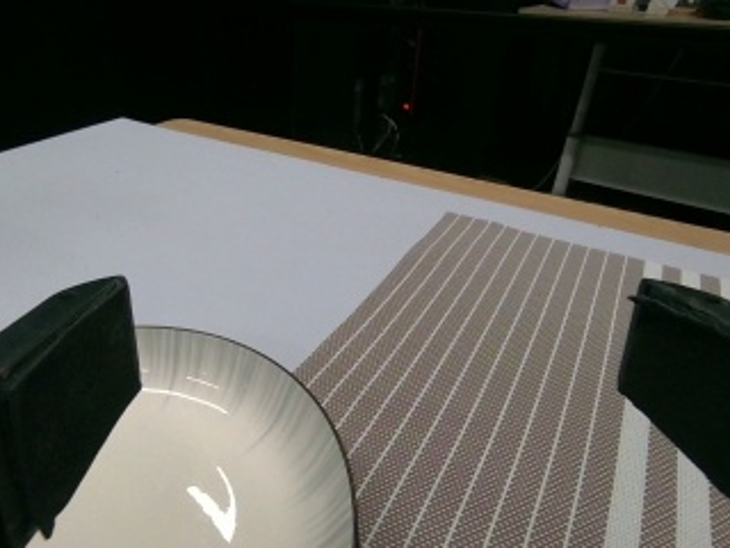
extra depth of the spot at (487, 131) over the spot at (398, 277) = 4.4 ft
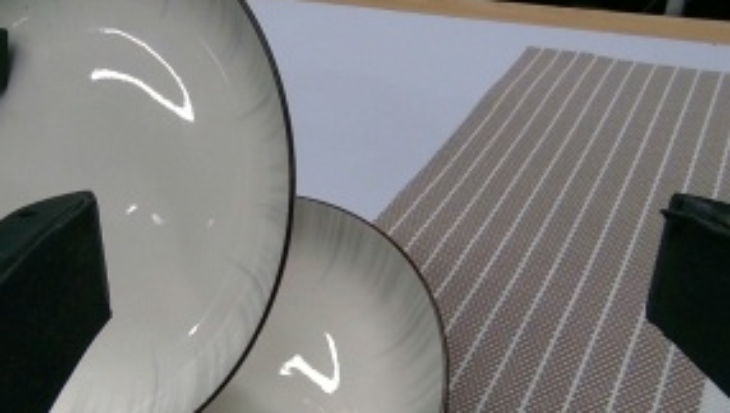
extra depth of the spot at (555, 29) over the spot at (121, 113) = 0.9 ft
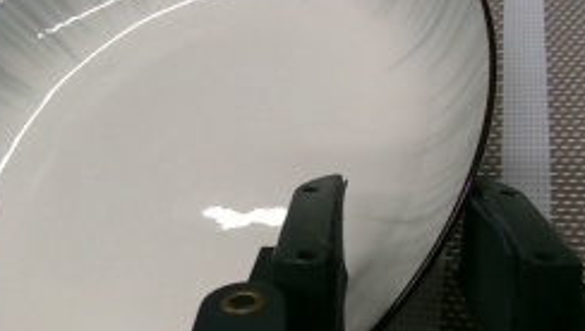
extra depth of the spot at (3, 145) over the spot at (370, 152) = 0.2 ft
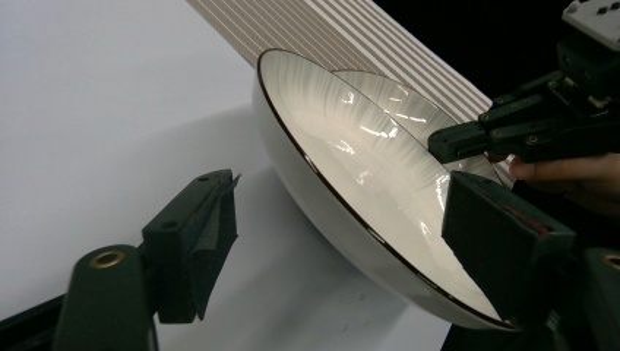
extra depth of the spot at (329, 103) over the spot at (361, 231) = 0.5 ft
